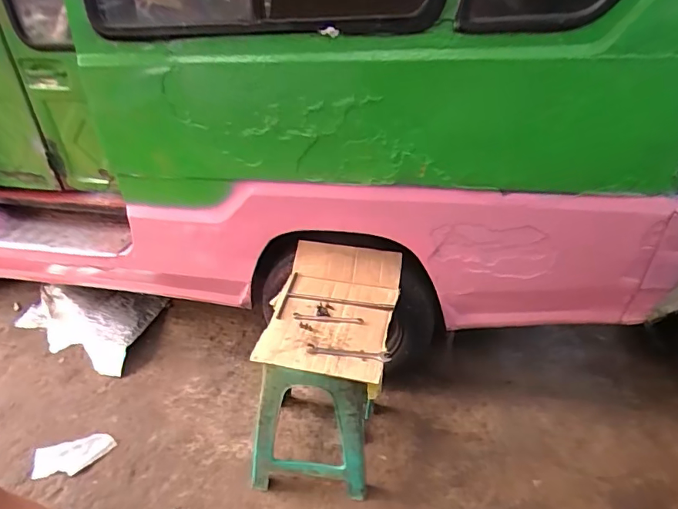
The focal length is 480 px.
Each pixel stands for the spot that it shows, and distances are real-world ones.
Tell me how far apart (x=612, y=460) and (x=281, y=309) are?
3.501 feet

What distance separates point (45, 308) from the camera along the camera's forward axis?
1849mm

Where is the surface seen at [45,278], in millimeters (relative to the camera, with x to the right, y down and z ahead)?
(-1021, 82, 1678)

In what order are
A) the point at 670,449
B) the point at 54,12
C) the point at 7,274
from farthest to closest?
the point at 54,12, the point at 7,274, the point at 670,449

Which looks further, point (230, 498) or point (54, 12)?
point (54, 12)

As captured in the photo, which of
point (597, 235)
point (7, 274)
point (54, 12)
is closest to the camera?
point (597, 235)

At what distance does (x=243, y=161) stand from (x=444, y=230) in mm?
533

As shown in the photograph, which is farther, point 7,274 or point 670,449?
point 7,274

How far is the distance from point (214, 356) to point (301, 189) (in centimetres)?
80.4

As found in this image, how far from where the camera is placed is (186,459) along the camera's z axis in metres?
1.402

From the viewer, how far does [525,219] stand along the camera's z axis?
1.130 meters

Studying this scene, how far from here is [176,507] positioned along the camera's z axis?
1294mm

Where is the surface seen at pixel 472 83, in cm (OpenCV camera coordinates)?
(27.7, -35.4, 100.0)

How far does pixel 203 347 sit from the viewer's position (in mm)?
1746

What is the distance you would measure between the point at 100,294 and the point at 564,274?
5.186 ft

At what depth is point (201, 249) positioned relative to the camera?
4.688 feet

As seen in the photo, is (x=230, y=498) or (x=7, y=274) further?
(x=7, y=274)

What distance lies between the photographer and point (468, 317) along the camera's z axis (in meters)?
1.376

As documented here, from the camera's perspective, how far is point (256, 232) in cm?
132.3

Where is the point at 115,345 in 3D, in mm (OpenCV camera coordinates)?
(-782, 316, 1683)

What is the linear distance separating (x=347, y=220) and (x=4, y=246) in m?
1.203

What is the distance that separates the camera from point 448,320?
54.76 inches

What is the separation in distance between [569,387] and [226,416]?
1.130 m
